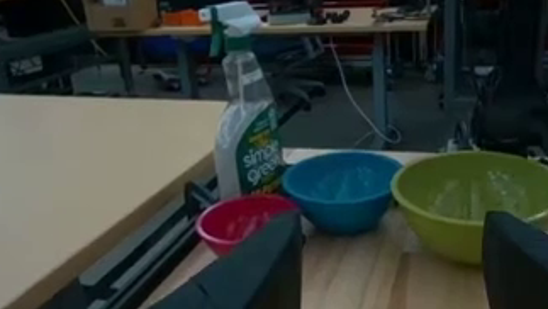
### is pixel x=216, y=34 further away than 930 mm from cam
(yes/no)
No.

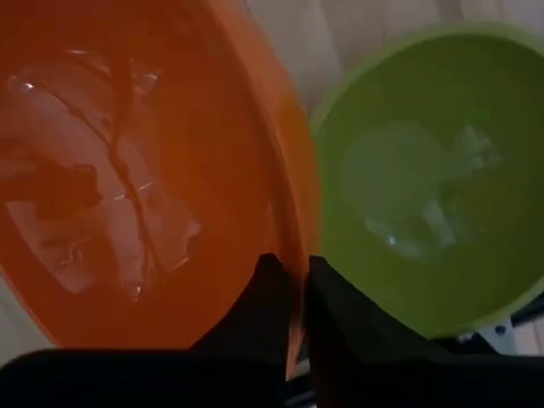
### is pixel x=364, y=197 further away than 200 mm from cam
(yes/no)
Yes.

